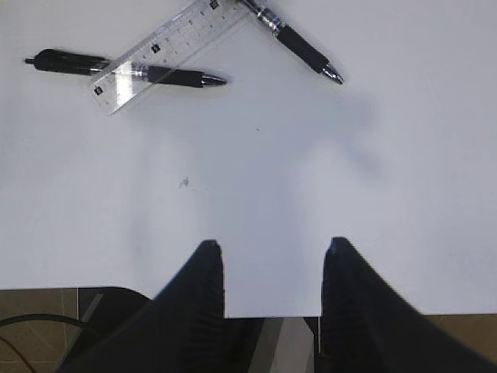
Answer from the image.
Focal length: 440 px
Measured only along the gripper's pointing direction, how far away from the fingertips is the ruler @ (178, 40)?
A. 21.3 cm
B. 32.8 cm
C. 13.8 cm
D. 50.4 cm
A
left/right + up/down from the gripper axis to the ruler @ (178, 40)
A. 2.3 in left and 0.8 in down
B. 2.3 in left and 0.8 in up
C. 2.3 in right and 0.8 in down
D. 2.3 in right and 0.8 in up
B
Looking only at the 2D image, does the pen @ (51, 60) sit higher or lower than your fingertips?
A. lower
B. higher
B
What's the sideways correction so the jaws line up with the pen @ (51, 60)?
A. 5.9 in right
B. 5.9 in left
B
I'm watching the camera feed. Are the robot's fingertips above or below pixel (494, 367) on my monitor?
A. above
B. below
A
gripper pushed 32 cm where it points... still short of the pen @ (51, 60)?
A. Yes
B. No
B
